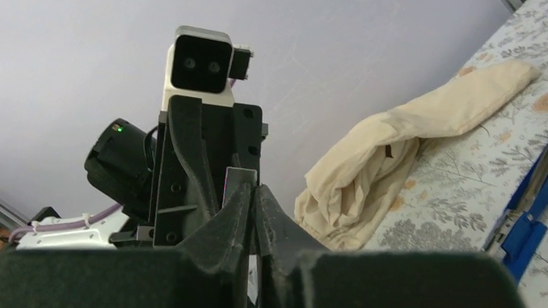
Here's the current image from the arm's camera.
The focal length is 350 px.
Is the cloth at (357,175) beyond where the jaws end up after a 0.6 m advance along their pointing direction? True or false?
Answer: False
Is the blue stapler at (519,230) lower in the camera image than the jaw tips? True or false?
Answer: True
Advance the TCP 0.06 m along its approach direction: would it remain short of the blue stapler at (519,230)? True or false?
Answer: True
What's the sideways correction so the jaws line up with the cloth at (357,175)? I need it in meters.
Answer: Right 0.163 m
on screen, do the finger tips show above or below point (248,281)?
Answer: Above
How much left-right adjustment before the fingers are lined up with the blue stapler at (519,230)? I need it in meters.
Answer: Right 0.260 m
